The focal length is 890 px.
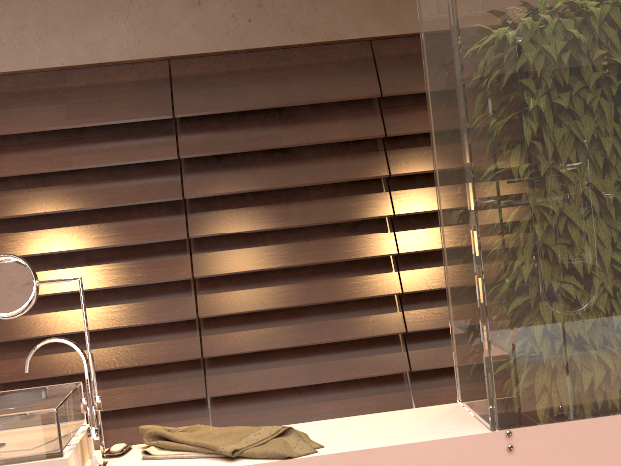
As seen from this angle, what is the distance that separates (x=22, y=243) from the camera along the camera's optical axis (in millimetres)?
4106

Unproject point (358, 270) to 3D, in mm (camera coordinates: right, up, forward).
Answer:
(234, -184, 4275)

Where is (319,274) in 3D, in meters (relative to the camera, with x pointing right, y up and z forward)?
(0.05, -0.20, 4.26)

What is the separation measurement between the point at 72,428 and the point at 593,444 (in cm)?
137

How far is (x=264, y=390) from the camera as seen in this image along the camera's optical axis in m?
4.20

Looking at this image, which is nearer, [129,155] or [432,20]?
[432,20]

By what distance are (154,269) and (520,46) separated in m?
2.38

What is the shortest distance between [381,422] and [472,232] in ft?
2.06

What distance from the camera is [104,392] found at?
13.7 feet

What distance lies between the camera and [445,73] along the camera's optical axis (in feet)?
7.65

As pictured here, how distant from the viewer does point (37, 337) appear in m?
4.11

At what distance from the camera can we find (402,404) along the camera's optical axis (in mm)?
4252

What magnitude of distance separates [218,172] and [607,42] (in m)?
2.28

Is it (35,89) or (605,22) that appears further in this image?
(35,89)

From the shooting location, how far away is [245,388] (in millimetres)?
4182

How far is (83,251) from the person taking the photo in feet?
13.8

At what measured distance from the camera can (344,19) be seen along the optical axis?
424 cm

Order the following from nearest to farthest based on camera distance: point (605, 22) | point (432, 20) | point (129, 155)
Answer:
point (605, 22), point (432, 20), point (129, 155)

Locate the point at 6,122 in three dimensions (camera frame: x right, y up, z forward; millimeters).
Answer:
(-1392, 507, 4084)

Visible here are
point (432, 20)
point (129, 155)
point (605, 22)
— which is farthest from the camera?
point (129, 155)

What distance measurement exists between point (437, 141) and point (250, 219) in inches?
71.1

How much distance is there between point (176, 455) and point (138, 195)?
199 cm
